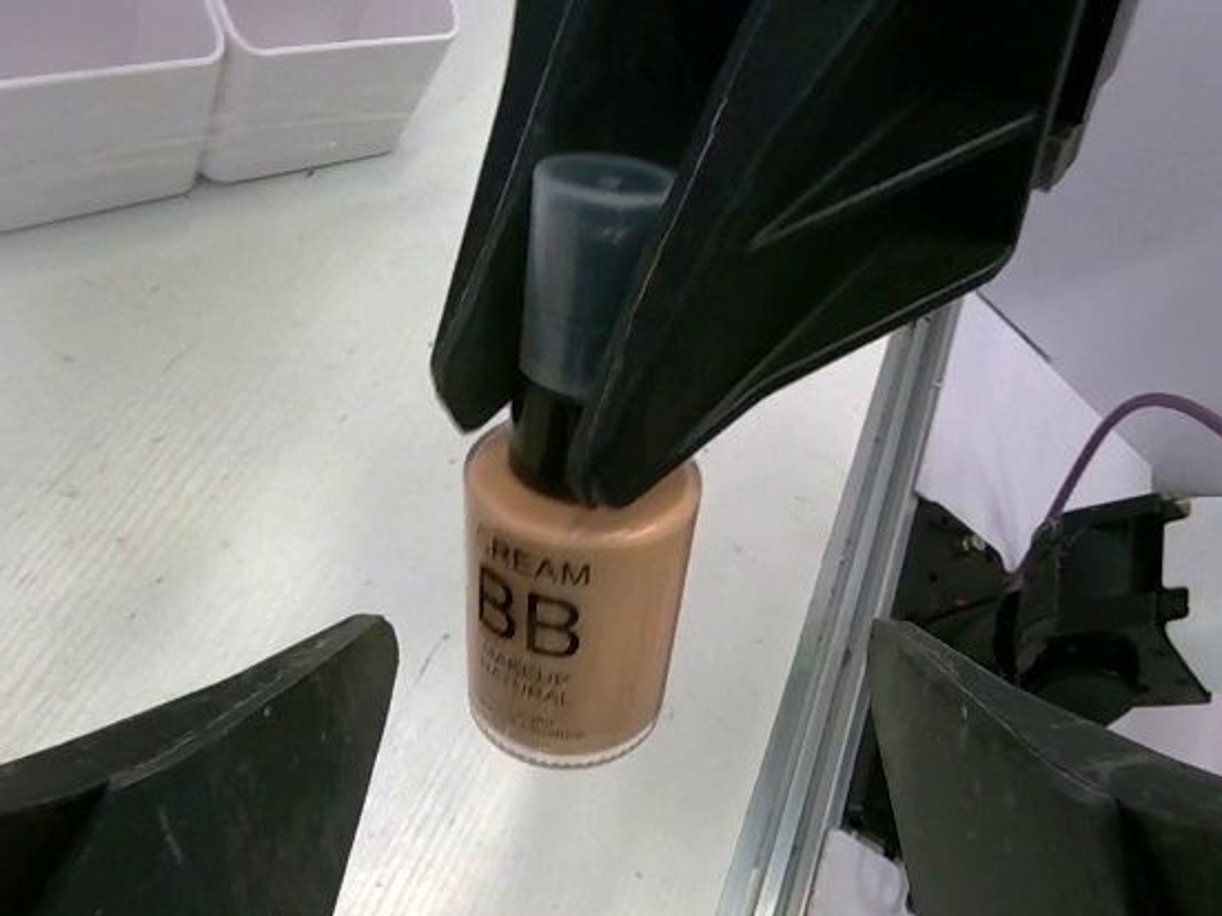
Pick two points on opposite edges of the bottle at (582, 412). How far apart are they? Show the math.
Real size: about 9.3 cm
Endpoints: (582, 154), (582, 764)
Size in pixels = 764 - 154 = 610 px
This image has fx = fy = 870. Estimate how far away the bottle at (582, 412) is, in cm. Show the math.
Distance from the camera = focal length * real size / size in pixels = 870 * 9.3 / 610 = 13.3 cm
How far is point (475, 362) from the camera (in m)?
0.121
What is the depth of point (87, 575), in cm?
27.4
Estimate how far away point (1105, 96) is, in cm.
48.4
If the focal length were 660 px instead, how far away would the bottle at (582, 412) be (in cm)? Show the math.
Distance from the camera = focal length * real size / size in pixels = 660 * 9.3 / 610 = 10.1 cm
